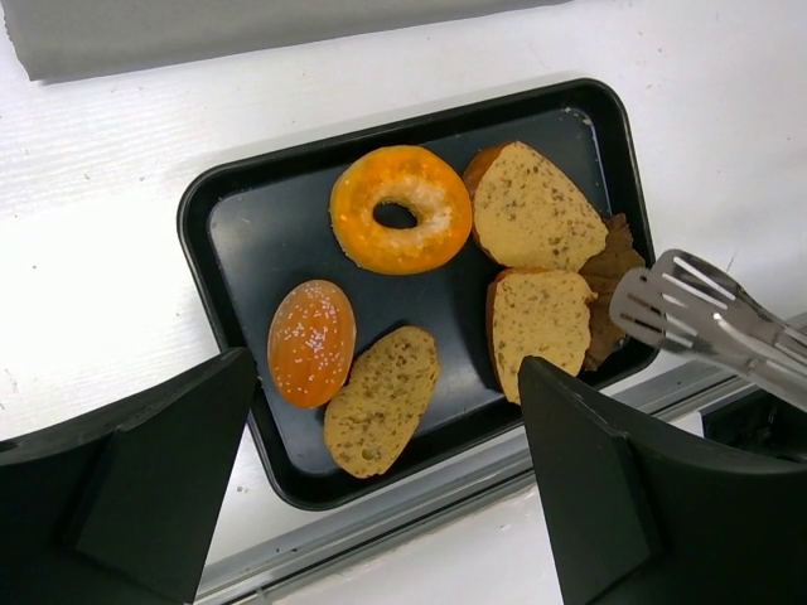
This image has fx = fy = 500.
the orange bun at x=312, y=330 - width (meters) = 0.05
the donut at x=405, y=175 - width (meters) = 0.09
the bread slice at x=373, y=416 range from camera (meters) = 0.34
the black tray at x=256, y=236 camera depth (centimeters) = 33
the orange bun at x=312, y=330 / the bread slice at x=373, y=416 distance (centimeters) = 8
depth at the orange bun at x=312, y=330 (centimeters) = 30
